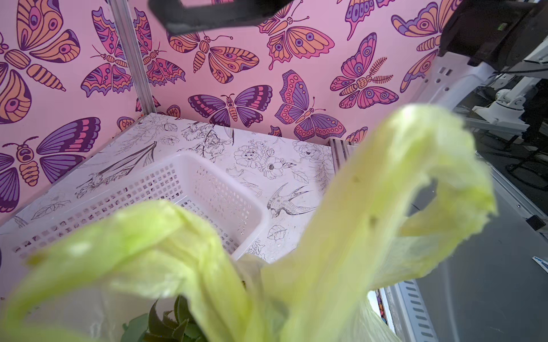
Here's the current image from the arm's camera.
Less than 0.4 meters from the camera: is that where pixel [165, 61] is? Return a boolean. false
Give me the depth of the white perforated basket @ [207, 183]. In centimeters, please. ~43.4 centimeters
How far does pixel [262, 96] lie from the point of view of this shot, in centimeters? ~69.0 centimeters
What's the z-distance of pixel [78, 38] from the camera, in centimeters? ~50.7 centimeters
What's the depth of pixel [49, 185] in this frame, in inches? ~19.0 inches
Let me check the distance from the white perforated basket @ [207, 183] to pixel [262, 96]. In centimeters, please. ~39.5 centimeters
